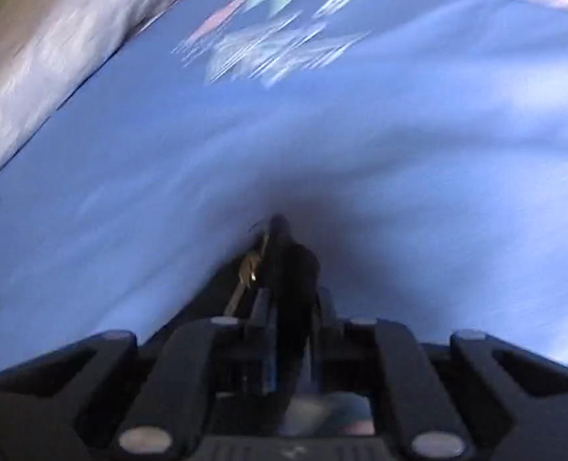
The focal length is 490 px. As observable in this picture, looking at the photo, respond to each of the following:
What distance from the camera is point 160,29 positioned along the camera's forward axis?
2.213ft

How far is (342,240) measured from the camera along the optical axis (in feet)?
0.872

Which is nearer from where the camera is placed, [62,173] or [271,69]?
[271,69]

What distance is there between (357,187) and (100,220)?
0.266 m

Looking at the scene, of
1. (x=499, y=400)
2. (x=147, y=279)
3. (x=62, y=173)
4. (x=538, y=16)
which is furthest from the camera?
(x=62, y=173)

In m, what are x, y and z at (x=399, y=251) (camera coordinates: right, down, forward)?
(0.056, 0.011, 0.238)

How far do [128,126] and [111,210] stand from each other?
0.132m

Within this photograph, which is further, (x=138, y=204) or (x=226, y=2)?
(x=226, y=2)

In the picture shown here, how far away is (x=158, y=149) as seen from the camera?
465mm

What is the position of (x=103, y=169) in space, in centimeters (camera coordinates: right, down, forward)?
(-19.3, -6.2, 50.1)

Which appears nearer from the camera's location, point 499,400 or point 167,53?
point 499,400

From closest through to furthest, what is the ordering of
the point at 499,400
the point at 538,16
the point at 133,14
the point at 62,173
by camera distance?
the point at 499,400, the point at 538,16, the point at 62,173, the point at 133,14

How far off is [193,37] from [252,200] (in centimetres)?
34.3

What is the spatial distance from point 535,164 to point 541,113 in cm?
3.6

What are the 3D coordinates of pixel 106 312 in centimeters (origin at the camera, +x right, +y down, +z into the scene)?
(-13.5, 6.5, 36.0)

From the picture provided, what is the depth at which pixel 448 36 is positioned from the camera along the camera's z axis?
32.7 cm

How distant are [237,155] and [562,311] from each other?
281 millimetres

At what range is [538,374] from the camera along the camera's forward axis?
74 mm

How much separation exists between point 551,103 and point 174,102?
0.382 m

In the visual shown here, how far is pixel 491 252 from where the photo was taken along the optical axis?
209mm

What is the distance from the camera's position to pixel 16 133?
2.211ft

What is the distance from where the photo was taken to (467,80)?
0.943ft

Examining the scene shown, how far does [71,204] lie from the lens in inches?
19.44
